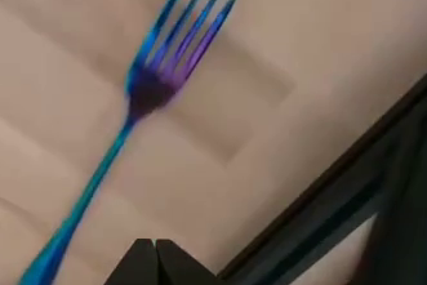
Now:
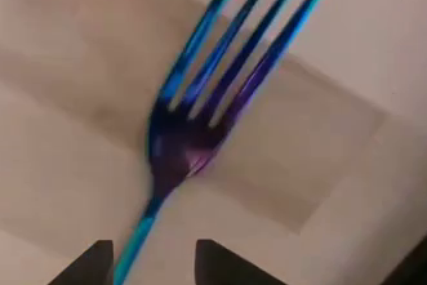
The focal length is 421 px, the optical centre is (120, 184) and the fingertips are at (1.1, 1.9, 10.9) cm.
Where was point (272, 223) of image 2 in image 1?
[208, 156]
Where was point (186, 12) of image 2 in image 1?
out of view
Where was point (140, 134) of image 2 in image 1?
[123, 77]
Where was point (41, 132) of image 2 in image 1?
[57, 66]
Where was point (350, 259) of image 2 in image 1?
[266, 190]
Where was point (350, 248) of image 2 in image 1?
[264, 180]
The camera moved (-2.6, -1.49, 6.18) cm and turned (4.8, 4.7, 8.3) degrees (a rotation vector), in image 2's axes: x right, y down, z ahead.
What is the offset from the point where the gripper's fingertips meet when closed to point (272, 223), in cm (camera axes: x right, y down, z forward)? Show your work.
Match in image 1: (208, 156)
Lens distortion: small
Corrected for the turn = (208, 156) rotated by (-4.8, -4.7, -8.3) degrees = (170, 182)
Shift in x = 170 − 272 = -102 px
Pixels from centre = 170 − 120 = 50 px
Depth = (focal length × move right − pixels from centre × move ahead) ÷ shift = (421 × (-2.6) − 50 × 6.18) ÷ (-102) = (-1094.6 − 309) ÷ (-102) = -1403.6 ÷ (-102) = 13.8 cm
Right of the camera = (x − centre x) × depth ÷ focal length = (272 − 120) × 13.8 ÷ 421 = 5.0 cm
Down from the camera = (y − centre y) × depth ÷ focal length = (223 − 184) × 13.8 ÷ 421 = 1.3 cm
From the fingertips = (right, down, depth) − fingertips = (5.0, 1.3, 13.8) − (1.1, 1.9, 10.9) = (3.9, -0.6, 2.9) cm
Would the fingertips close on that exact spot? no
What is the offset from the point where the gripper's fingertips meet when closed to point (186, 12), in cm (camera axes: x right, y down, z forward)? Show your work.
Match in image 1: out of view, so can't triangulate
Estimated depth ≈ 11.3 cm
Right of the camera = (x − centre x) × depth ÷ focal length = (186 − 120) × 11.3 ÷ 421 = 1.8 cm
Down from the camera = (y − centre y) × depth ÷ focal length = (12 − 184) × 11.3 ÷ 421 = -4.6 cm
From the fingertips = (right, down, depth) − fingertips = (1.8, -4.6, 11.3) − (1.1, 1.9, 10.9) = (0.7, -6.5, 0.4) cm
Would the fingertips close on that exact spot? no
